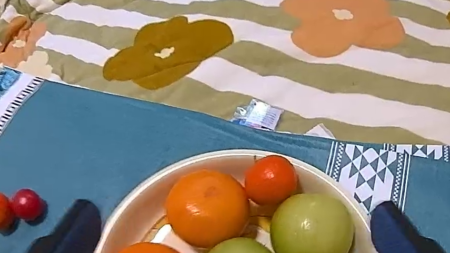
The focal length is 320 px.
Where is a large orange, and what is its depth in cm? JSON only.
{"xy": [207, 207], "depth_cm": 19.5}
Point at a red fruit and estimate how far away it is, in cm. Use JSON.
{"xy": [26, 202], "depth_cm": 24.1}
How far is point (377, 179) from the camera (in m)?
0.23
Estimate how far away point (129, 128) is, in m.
0.31
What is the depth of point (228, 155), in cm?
23.1
